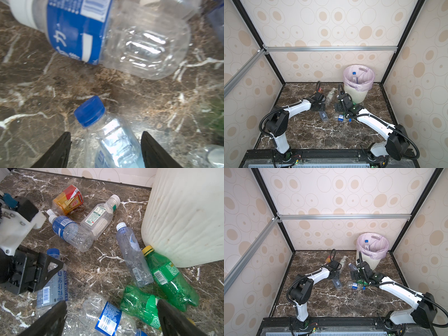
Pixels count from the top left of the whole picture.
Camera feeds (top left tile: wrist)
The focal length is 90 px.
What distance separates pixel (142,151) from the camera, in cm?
Around 9.3 cm.

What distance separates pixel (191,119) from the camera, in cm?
Around 15.8 cm.

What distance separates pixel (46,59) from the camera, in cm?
Around 12.4 cm.

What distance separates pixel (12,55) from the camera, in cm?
Around 11.8 cm.

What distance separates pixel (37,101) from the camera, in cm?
Around 12.5 cm.

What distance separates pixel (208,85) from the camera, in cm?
Around 15.9 cm.

